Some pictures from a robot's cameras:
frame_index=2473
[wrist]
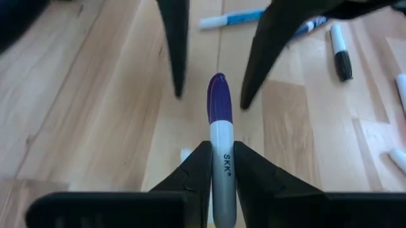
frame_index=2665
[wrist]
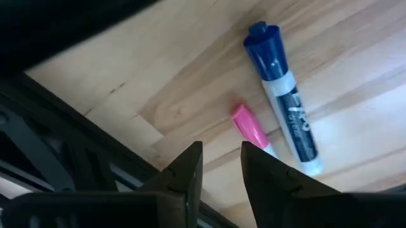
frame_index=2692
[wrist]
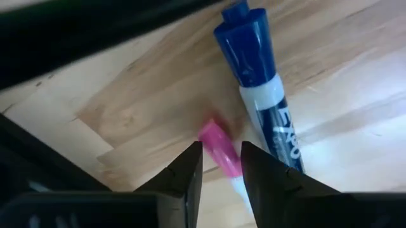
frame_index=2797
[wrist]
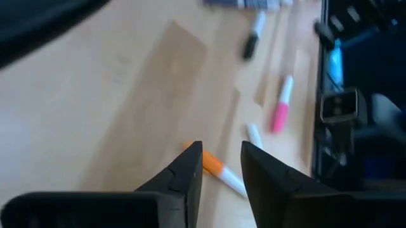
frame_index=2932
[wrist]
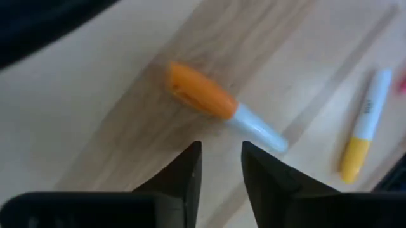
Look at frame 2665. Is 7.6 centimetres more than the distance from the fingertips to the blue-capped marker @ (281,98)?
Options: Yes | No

Yes

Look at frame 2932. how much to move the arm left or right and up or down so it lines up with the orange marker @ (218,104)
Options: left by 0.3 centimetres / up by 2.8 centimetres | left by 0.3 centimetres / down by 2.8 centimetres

left by 0.3 centimetres / up by 2.8 centimetres

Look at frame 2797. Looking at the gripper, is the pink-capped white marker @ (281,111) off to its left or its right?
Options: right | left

right

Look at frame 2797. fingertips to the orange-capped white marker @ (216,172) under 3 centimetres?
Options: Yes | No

No

